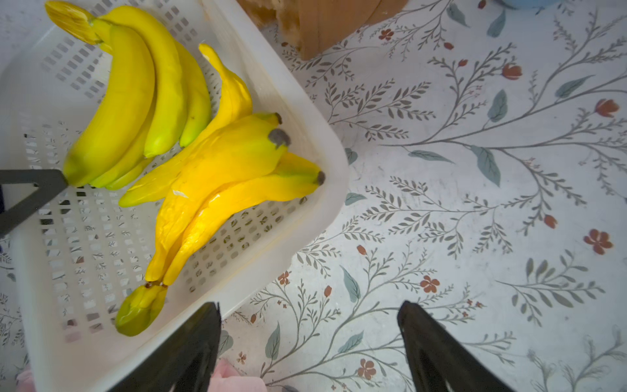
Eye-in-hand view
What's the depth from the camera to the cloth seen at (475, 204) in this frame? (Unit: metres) 0.196 metres
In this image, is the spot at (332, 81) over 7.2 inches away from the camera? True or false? true
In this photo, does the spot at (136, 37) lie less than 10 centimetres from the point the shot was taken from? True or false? false
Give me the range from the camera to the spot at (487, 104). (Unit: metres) 0.207 metres
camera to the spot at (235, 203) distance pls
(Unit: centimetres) 15.4 centimetres
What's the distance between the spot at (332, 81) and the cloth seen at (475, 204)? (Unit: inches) 7.3 inches
